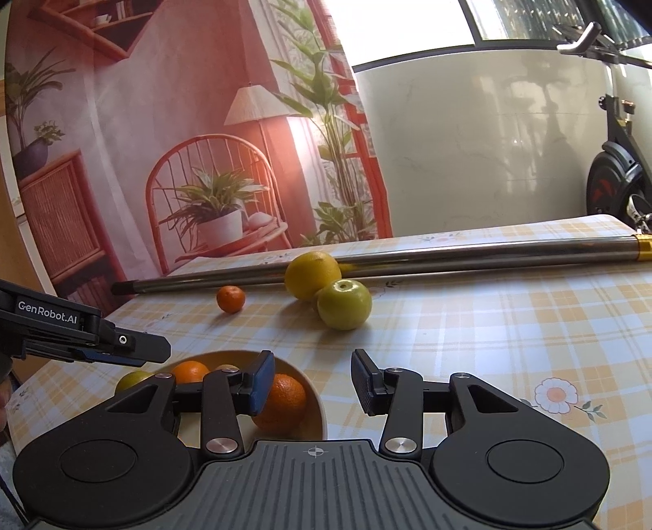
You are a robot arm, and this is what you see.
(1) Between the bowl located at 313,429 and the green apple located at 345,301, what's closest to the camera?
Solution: bowl
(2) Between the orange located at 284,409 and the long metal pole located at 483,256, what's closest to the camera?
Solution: orange
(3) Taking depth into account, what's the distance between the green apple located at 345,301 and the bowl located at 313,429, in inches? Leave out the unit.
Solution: 4.9
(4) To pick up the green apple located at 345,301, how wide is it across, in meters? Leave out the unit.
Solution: 0.048
